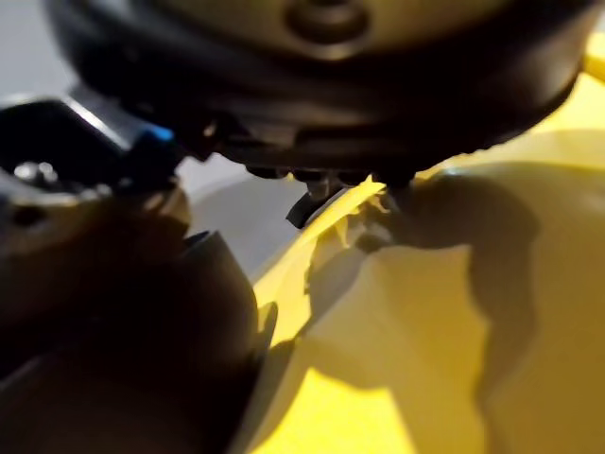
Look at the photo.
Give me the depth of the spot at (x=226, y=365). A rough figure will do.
Around 63 mm.
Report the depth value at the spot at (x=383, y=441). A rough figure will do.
Around 45 mm.
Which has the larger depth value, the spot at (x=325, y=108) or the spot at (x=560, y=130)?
The spot at (x=560, y=130).
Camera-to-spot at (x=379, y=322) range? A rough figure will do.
Around 61 mm.
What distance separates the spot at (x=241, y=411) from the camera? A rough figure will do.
Around 62 mm.
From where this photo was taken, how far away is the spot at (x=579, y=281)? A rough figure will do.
Around 52 mm.
